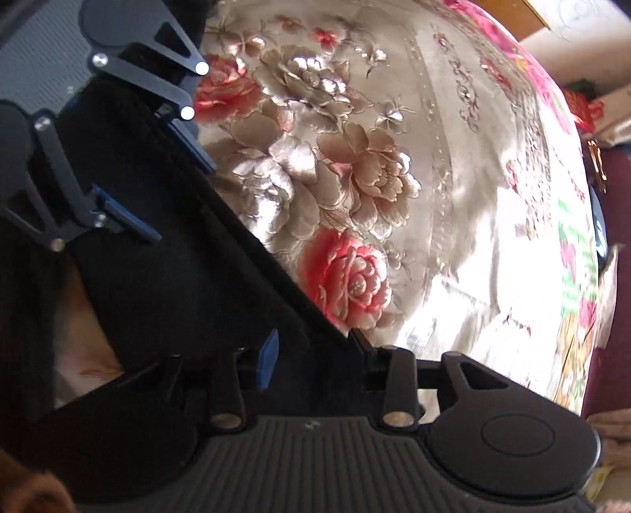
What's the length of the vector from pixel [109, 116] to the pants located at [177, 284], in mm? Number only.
154
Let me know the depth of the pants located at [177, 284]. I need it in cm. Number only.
17.3
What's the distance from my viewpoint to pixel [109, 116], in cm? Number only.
17.4
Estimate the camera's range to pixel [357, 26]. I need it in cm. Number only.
27.5
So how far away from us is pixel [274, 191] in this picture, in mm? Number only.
238
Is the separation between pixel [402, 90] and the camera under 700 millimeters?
Yes.
